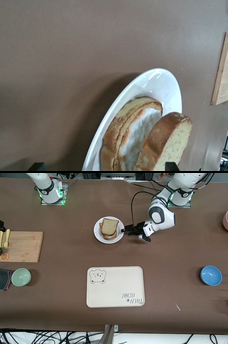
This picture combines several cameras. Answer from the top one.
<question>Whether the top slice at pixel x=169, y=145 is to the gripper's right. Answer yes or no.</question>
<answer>yes</answer>
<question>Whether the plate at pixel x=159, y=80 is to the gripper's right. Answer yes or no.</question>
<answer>yes</answer>
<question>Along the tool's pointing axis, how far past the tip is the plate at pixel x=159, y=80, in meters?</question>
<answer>roughly 0.096m</answer>
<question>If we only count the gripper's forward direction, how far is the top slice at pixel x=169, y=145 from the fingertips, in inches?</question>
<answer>roughly 1.7in</answer>
